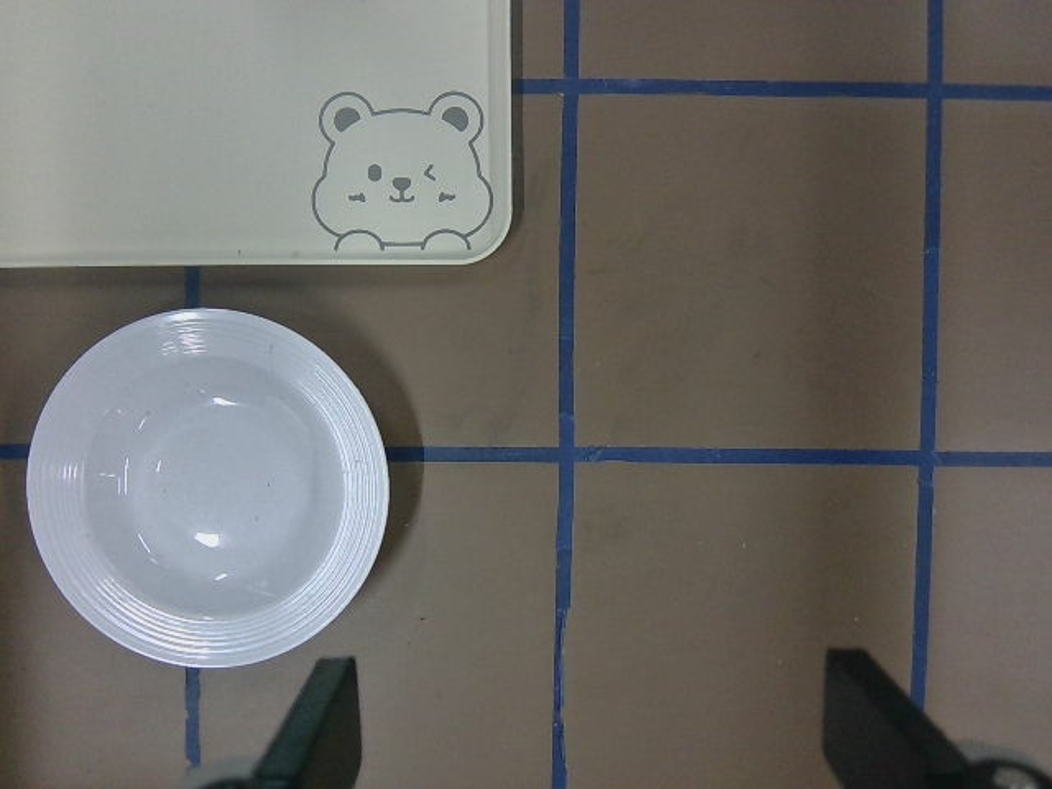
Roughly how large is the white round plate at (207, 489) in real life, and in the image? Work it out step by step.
True span ≈ 22.4 cm
Edge pixels: (27, 489), (388, 489)
Span in pixels = 388 − 27 = 361 px
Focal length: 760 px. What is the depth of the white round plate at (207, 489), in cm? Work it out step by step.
Distance = focal length × true span / span in pixels = 760 × 22.4 / 361 = 47.2 cm
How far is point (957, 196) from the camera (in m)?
0.502
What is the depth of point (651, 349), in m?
0.504
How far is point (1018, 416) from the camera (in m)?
0.507
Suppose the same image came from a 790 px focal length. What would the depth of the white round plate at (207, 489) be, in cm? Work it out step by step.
Distance = focal length × true span / span in pixels = 790 × 22.4 / 361 = 49.0 cm
